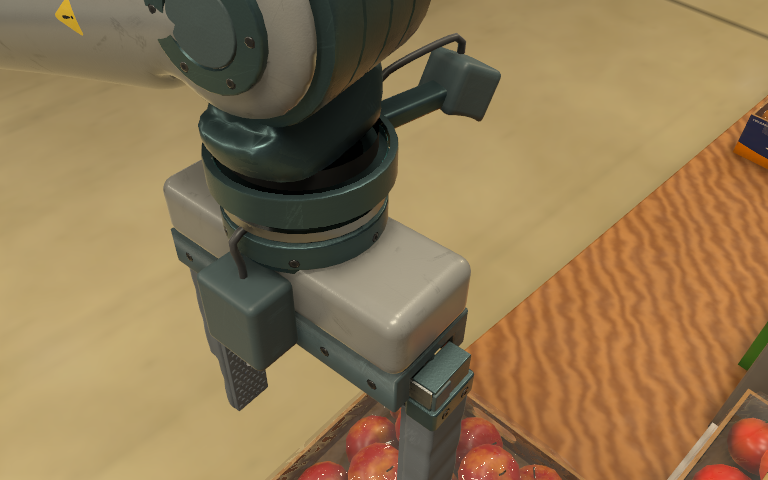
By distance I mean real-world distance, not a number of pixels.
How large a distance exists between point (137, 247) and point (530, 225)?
46.72 inches

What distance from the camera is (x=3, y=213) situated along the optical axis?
81.42 inches

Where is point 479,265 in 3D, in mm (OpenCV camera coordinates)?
(278, 74, 1948)

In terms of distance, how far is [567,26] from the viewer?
9.682ft

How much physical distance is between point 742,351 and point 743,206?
0.413 m

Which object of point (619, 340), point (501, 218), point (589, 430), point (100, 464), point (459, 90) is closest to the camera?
point (459, 90)

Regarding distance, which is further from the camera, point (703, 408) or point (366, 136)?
point (703, 408)

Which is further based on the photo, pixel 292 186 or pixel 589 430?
pixel 589 430

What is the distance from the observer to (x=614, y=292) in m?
1.297

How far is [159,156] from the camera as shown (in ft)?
7.462

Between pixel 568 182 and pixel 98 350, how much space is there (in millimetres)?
1509

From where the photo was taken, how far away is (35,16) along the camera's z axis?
21.4 cm

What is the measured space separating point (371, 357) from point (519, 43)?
280.8 centimetres

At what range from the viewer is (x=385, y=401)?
24.9 centimetres

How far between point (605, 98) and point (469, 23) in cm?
74.0

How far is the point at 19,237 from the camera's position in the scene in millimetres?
1997

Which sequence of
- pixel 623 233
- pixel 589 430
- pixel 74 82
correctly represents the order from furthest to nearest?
1. pixel 74 82
2. pixel 623 233
3. pixel 589 430

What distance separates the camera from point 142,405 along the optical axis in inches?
63.49

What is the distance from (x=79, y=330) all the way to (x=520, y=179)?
4.615ft

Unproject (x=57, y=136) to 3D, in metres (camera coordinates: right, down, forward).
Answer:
(-1.143, -0.362, 2.342)

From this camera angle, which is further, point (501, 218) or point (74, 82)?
point (74, 82)

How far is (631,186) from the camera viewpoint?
220.5 cm

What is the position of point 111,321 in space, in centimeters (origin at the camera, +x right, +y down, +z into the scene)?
(-72.8, 21.8, 178.6)
